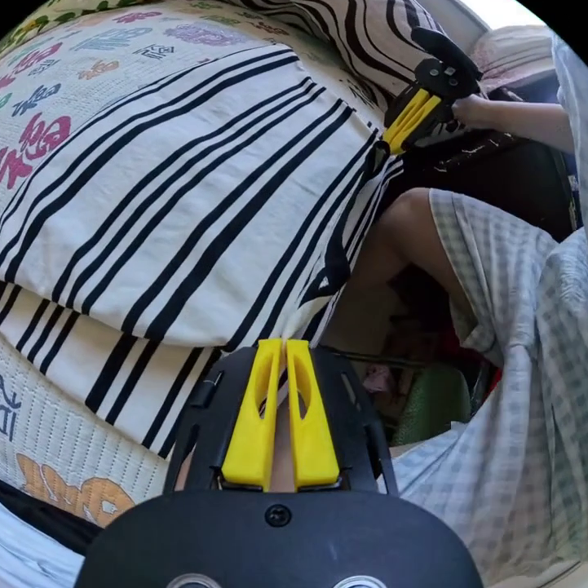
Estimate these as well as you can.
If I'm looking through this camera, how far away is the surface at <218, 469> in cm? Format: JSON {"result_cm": 5.3}
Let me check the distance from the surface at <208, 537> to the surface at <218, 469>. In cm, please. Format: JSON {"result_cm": 2.4}
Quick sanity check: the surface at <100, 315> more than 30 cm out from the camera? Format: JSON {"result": false}
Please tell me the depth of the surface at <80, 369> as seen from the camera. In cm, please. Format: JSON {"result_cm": 12.9}
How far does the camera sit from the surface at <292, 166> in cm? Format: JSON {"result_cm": 22.6}
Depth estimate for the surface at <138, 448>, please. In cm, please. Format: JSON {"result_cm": 14.2}
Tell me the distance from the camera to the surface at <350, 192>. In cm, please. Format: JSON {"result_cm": 25.6}
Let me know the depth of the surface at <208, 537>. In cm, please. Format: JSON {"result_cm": 3.0}
